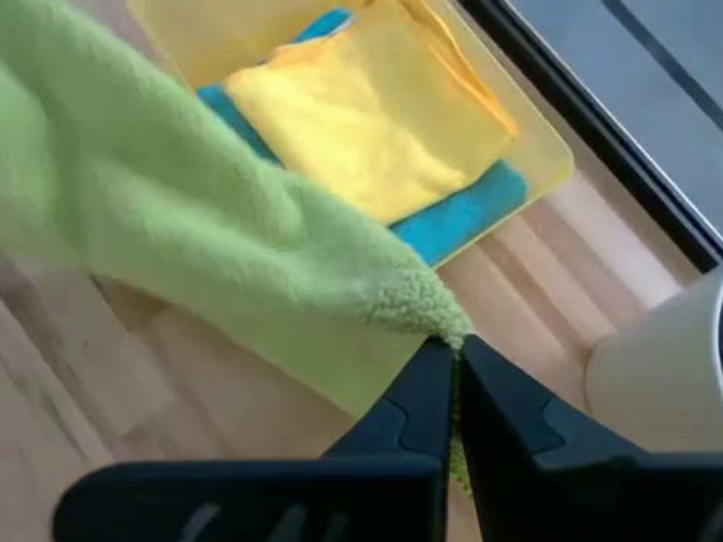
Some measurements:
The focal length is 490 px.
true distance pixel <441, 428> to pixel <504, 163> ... 31.3 centimetres
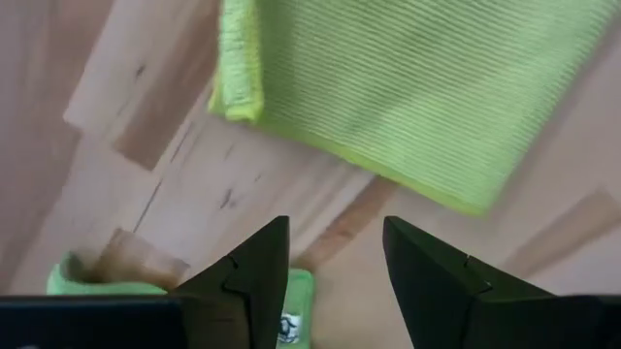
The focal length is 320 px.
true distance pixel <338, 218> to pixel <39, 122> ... 15.2 centimetres
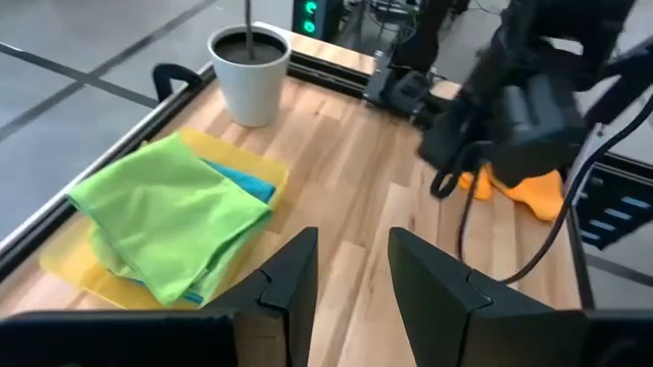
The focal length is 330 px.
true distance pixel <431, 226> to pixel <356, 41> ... 234.8 centimetres
